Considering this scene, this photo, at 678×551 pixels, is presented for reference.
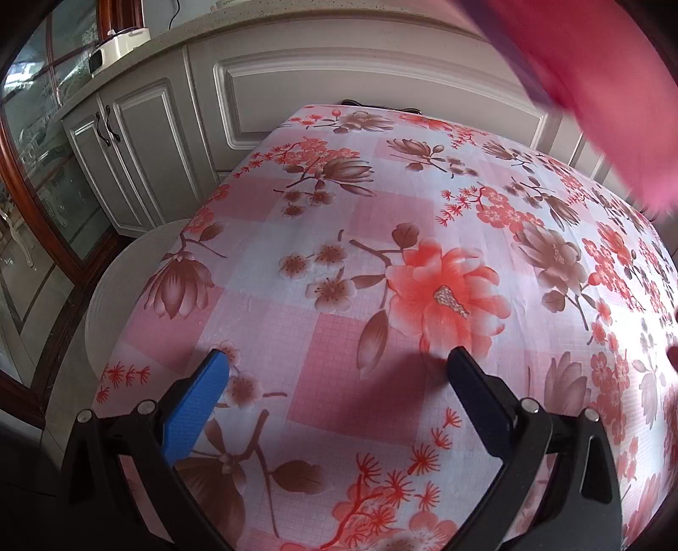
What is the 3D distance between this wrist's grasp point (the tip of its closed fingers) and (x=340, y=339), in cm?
0.9

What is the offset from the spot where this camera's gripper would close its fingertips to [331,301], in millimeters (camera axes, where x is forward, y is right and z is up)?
(5, -3, 23)

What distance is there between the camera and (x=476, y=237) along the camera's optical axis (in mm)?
164

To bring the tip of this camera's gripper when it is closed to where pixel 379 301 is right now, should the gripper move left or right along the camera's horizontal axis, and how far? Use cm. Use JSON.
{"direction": "right", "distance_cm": 2.1}

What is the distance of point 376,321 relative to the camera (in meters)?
0.128

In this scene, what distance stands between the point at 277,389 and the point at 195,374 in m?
0.038

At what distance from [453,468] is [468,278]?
10.6 cm

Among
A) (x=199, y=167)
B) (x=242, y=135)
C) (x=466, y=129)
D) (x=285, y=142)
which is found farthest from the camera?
(x=199, y=167)

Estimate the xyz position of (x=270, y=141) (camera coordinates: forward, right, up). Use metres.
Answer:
(0.255, -0.075, 0.152)

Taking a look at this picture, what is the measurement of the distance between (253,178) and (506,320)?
0.219 metres

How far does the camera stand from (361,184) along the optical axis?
0.199 metres

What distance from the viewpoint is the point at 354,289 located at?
14.0 centimetres

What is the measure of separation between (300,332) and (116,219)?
1.206 m

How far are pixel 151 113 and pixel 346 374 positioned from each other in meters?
0.695

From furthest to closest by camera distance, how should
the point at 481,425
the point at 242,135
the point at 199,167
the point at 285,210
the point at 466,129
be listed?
the point at 199,167 → the point at 242,135 → the point at 466,129 → the point at 285,210 → the point at 481,425

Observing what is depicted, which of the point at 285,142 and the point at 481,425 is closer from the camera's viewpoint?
the point at 481,425

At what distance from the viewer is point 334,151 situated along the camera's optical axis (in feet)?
0.775

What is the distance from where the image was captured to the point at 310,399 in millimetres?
106

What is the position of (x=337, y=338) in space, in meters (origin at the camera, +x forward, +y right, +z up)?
(0.123, 0.000, -0.029)

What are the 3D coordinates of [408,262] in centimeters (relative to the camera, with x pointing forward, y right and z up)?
(15.1, 4.1, 1.0)

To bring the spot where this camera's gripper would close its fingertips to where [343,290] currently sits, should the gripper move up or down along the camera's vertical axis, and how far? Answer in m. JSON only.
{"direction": "up", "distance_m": 0.029}

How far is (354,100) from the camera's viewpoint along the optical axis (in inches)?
14.00

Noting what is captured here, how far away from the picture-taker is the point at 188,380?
0.082 m

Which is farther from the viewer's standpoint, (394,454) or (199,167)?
(199,167)

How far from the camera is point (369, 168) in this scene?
21.5 cm

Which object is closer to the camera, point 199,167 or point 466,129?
point 466,129

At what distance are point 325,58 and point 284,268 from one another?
14.72 inches
